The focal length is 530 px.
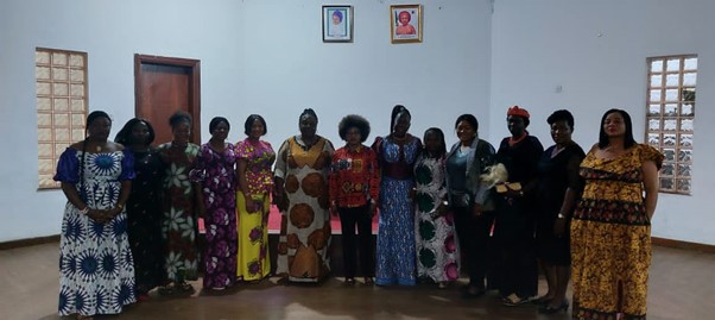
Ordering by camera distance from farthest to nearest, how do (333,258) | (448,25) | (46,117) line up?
(448,25)
(46,117)
(333,258)

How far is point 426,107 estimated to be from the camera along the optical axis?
22.6ft

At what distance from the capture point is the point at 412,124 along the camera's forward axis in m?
6.95

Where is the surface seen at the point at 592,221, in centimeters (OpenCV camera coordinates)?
(133, 35, 304)

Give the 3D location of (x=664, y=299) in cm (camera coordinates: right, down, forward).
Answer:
(229, 104, 399)

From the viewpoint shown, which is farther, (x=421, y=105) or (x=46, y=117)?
(x=421, y=105)

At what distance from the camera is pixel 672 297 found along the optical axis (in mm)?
4016

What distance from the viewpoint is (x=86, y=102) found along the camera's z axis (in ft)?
19.0

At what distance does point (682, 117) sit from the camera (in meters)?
5.74

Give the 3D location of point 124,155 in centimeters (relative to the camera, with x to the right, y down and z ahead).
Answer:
(-151, -3, 346)

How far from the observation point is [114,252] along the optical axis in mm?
3467

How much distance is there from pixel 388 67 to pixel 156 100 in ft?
9.47

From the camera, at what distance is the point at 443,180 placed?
401 cm

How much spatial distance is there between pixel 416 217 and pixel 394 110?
84 centimetres

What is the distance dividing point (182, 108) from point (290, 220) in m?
3.08

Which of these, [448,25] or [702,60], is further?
[448,25]

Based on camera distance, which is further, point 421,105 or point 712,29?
point 421,105

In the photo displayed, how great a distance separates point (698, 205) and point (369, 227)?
376 cm

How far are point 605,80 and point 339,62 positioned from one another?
10.4 feet

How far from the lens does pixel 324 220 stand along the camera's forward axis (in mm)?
4203

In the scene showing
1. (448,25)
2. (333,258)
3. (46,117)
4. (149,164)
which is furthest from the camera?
(448,25)

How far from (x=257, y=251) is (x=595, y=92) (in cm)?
427

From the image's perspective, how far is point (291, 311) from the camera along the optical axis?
12.0 feet
